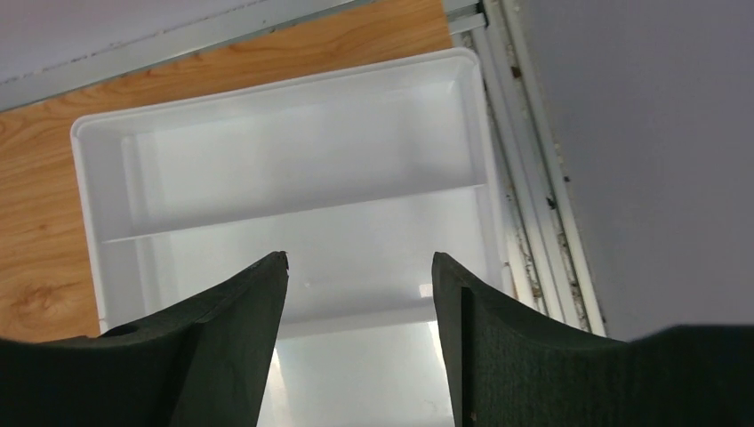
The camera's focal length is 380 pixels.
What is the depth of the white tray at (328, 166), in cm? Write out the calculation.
True size ≈ 29.8 cm
Opposite edges: (97, 297), (501, 228)
Size in the image = √((501 - 97)² + (297 - 228)²) = 410 px
Distance = focal length × true size / size in the image = 380 × 29.8 / 410 = 27.6 cm
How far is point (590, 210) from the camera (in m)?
0.283
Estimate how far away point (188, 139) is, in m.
0.287
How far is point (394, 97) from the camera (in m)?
0.276
